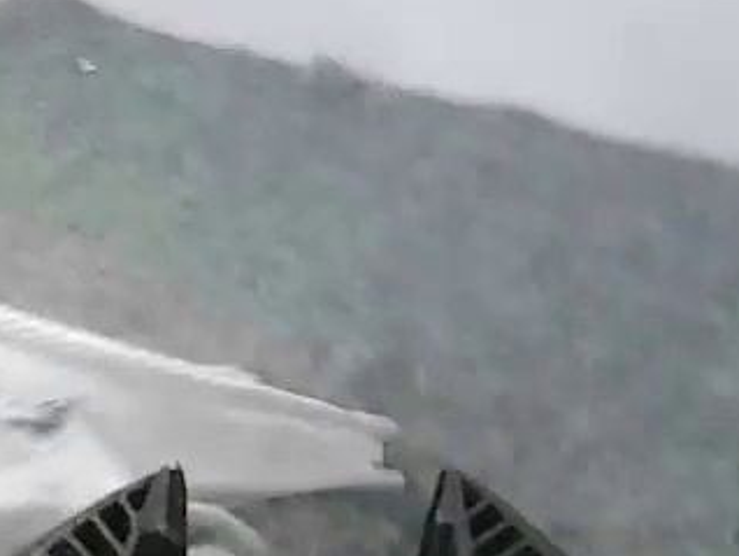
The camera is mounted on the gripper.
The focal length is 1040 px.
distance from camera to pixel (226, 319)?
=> It's 440 millimeters away.
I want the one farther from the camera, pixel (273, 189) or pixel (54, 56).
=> Pixel (54, 56), by depth.
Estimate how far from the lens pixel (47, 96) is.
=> I'd estimate 562 millimeters.
